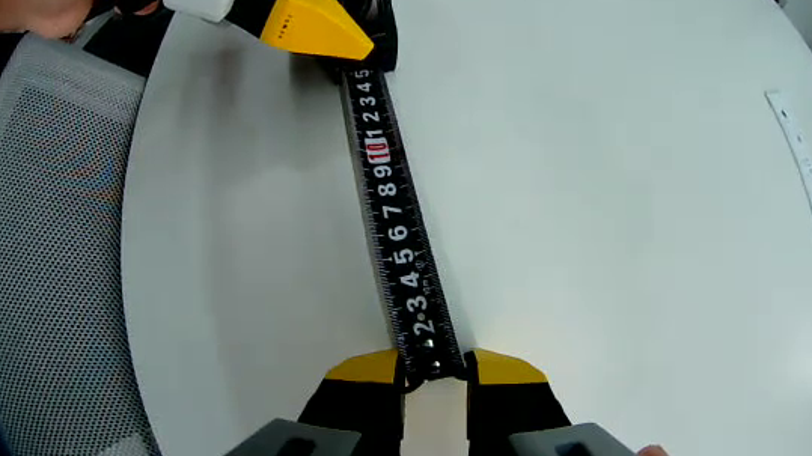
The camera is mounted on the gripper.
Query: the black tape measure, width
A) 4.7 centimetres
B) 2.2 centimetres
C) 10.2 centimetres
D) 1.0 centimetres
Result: B)
